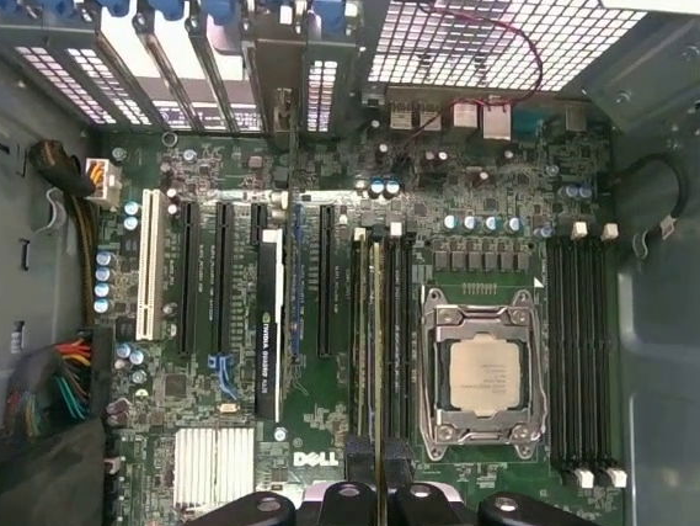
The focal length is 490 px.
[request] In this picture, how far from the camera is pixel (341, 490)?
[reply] 118 mm.
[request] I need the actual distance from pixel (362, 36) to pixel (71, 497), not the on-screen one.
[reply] 249 mm.
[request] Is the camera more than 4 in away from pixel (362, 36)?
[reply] Yes.
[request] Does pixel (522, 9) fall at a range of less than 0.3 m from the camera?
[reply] Yes.
